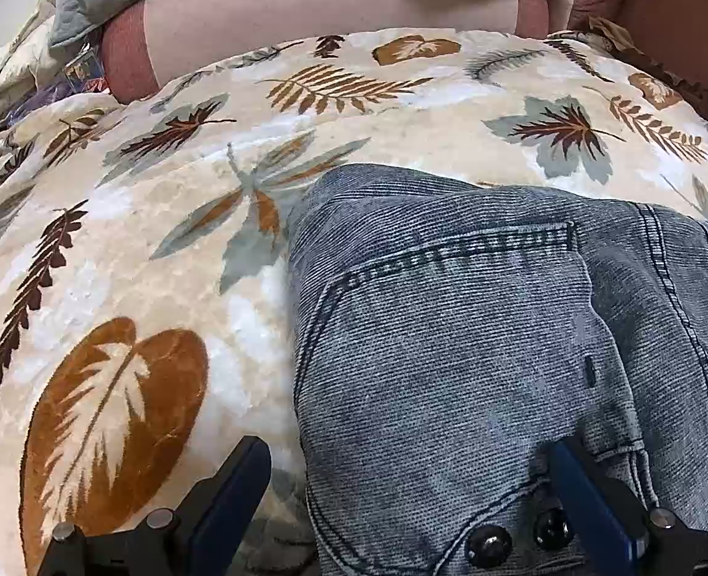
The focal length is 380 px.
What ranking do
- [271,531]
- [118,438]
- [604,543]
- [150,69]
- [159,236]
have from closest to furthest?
[604,543] < [271,531] < [118,438] < [159,236] < [150,69]

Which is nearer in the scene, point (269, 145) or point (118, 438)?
point (118, 438)

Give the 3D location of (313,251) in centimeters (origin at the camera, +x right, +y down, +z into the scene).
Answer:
(-1.6, -1.5, 14.8)

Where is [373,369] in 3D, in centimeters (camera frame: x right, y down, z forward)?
(0.6, 2.5, 11.4)

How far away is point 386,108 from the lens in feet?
1.023

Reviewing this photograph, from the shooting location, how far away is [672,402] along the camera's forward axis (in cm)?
8.7

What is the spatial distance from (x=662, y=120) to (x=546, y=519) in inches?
20.28

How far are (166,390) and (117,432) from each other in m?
0.033

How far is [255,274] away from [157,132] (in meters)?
0.267

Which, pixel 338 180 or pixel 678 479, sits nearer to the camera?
pixel 678 479

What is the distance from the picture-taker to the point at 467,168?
249mm

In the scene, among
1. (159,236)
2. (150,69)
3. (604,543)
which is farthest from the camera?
(150,69)

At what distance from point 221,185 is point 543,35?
0.685 meters

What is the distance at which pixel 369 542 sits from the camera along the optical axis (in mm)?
92

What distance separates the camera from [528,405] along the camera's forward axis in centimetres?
9.8

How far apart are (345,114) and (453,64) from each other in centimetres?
19.2

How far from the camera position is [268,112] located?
328 mm

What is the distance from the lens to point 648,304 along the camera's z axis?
106 millimetres

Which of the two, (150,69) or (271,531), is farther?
(150,69)

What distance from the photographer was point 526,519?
0.085 m

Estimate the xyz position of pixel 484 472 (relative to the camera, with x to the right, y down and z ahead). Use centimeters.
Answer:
(3.6, 5.1, 9.2)

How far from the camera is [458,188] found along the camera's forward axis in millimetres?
164

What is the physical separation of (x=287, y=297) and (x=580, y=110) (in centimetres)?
35.6
